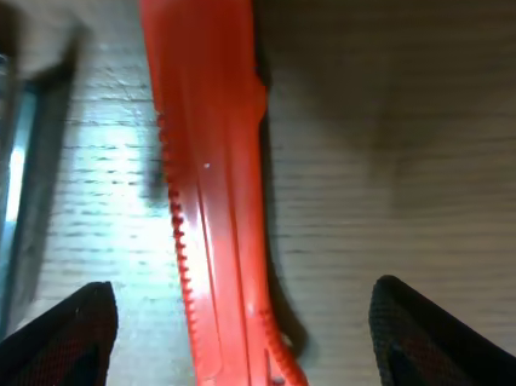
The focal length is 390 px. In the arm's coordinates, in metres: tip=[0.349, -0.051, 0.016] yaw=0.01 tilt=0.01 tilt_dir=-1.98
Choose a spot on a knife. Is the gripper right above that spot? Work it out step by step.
Knife: pixel (216, 180)
Where the gripper would land: (242, 273)
Gap right in the image ≈ -0.006 m
Gap up in the image ≈ 0.028 m
Image right, in the arm's axes = (cos(yaw), sin(yaw)) = (cos(0.01), sin(0.01)) = (1.000, 0.010)
Image up, in the arm's axes = (-sin(yaw), cos(yaw)) = (-0.010, 1.000)
Move = gap right * image right + gap up * image up = -0.006 * (1.000, 0.010) + 0.028 * (-0.010, 1.000) = (-0.006, 0.028) m
Goal = tip + move = (0.349, -0.051) + (-0.006, 0.028) = (0.343, -0.023) m
Distance to move = sqrt((-0.006)^2 + 0.028^2) = 0.029 m
Lined up (within 0.02 m)? 0.029 >= 0.02, so no
